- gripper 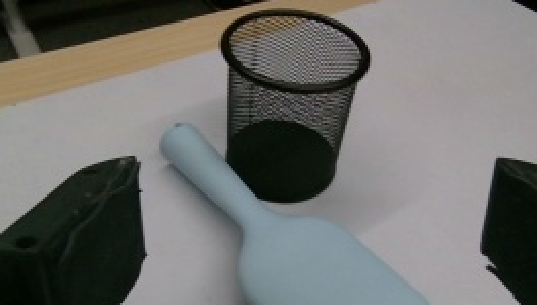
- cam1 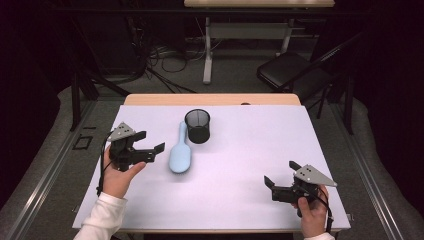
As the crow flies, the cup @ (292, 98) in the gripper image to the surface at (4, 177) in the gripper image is 8.2 inches.
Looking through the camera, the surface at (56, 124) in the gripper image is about 13.8 inches away.
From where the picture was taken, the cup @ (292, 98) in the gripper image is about 9.8 inches away.
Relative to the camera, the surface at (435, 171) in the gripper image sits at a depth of 13.5 inches.
